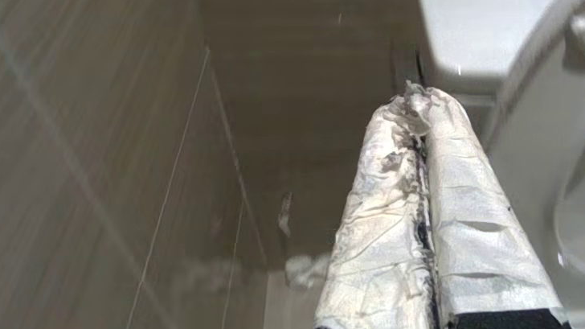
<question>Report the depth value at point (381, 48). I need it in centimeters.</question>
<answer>about 73.3 cm</answer>
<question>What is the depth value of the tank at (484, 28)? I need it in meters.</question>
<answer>about 0.455 m</answer>
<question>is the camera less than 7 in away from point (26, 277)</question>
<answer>no</answer>
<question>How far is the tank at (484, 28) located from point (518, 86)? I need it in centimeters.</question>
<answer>about 9.5 cm</answer>
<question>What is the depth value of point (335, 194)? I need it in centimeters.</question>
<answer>about 100.0 cm</answer>
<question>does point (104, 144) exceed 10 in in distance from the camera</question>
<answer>yes</answer>
